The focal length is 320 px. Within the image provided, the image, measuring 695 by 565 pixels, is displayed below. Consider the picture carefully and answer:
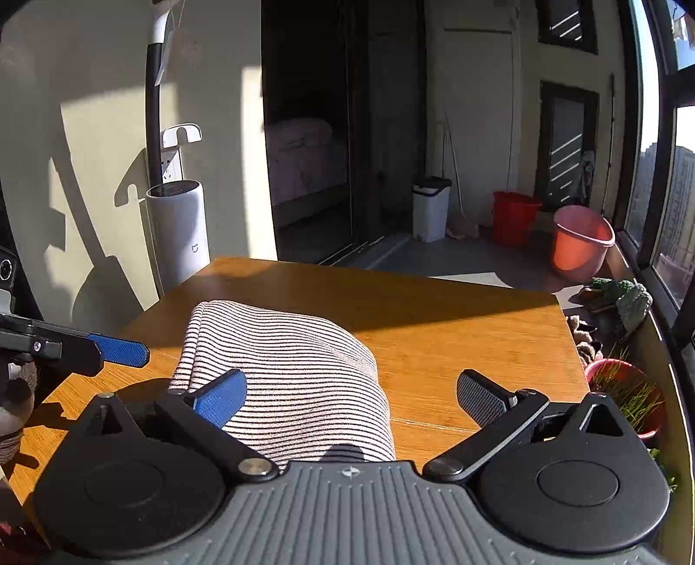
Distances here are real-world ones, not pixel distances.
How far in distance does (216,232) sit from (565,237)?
5.459 ft

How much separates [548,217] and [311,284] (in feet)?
7.078

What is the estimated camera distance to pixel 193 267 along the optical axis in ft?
1.689

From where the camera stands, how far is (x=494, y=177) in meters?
2.007

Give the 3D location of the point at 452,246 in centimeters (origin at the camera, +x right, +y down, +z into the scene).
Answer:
(59.2, -28.7, 182.8)

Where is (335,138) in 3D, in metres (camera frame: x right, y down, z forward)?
(-0.124, -1.119, 2.121)

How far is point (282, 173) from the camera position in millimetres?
1826

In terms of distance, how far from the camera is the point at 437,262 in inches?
64.85

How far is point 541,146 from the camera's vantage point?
5.858ft

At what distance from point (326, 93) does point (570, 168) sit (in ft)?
5.715

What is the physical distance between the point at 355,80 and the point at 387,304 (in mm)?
1417

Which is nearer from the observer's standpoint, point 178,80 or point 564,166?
point 178,80

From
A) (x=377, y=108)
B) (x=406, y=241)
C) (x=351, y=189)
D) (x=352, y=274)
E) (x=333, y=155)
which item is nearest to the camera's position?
(x=352, y=274)

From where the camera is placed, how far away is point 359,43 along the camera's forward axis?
1222 mm

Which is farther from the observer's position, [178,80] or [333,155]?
[333,155]

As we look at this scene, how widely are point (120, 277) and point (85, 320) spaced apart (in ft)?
0.441

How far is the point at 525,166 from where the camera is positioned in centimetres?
190.9

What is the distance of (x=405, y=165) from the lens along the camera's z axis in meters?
2.160

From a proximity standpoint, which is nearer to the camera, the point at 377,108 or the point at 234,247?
the point at 234,247

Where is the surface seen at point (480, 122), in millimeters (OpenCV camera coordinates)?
(883, -1192, 1879)

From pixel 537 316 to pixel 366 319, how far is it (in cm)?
22.4

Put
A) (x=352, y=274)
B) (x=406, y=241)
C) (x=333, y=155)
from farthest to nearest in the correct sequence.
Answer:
(x=333, y=155)
(x=406, y=241)
(x=352, y=274)

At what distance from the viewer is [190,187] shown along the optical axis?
488 millimetres
